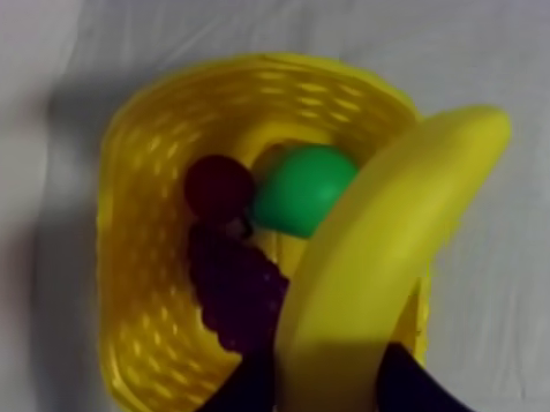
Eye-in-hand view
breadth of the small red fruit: 5.2 centimeters
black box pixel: No black box in view
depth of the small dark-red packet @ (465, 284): Small dark-red packet not found
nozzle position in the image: Not in the image
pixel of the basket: (148, 173)
